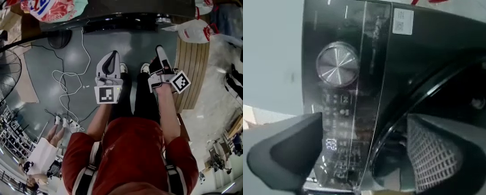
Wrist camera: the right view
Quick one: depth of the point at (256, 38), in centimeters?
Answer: 81.4 centimeters
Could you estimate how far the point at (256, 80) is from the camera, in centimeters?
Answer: 100.8 centimeters
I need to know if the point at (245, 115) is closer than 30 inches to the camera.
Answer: nope
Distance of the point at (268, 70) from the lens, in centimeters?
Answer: 97.3 centimeters
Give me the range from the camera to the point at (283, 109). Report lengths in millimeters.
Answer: 1186 millimeters
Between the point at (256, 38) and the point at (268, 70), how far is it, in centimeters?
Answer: 28.3 centimeters
